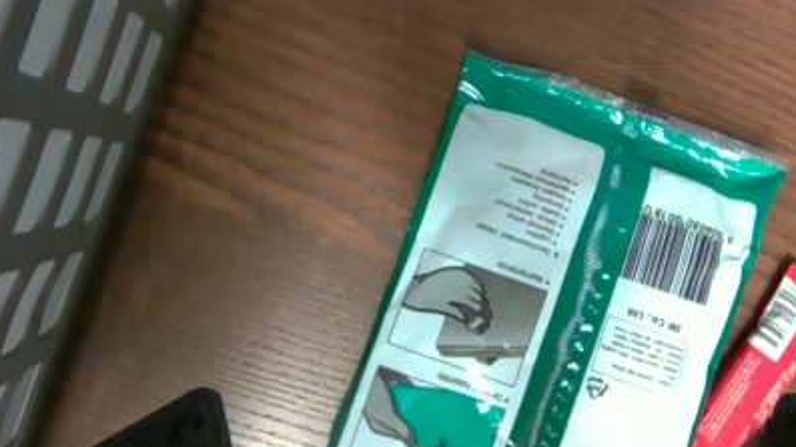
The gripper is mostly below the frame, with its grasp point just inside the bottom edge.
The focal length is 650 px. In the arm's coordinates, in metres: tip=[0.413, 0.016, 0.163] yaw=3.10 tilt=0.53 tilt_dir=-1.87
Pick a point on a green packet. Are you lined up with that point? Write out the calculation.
Green packet: pixel (520, 413)
Spot straight below the gripper: (426, 308)
Error right in the image: about 0.037 m
Error up in the image: about -0.040 m
Image right, in the arm's axes = (cos(yaw), sin(yaw)) = (cos(3.10), sin(3.10)) = (-0.999, 0.042)
Image up, in the arm's axes = (-sin(yaw), cos(yaw)) = (-0.042, -0.999)
Move = error right * image right + error up * image up = 0.037 * (-0.999, 0.042) + (-0.040) * (-0.042, -0.999) = (-0.035, 0.042) m
New position = tip + move = (0.413, 0.016) + (-0.035, 0.042) = (0.378, 0.058) m
Length of the move = sqrt((-0.035)^2 + 0.042^2) = 0.055 m
Lined up (within 0.02 m)? 0.055 >= 0.02, so no
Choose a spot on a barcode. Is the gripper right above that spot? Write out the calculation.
Barcode: pixel (676, 247)
Spot straight below the gripper: (426, 308)
Error right in the image: about 0.098 m
Error up in the image: about 0.025 m
Image right, in the arm's axes = (cos(yaw), sin(yaw)) = (cos(3.10), sin(3.10)) = (-0.999, 0.042)
Image up, in the arm's axes = (-sin(yaw), cos(yaw)) = (-0.042, -0.999)
Move = error right * image right + error up * image up = 0.098 * (-0.999, 0.042) + 0.025 * (-0.042, -0.999) = (-0.099, -0.021) m
New position = tip + move = (0.413, 0.016) + (-0.099, -0.021) = (0.314, -0.005) m
Length of the move = sqrt((-0.099)^2 + (-0.021)^2) = 0.101 m
Lined up (within 0.02 m)? 0.101 >= 0.02, so no
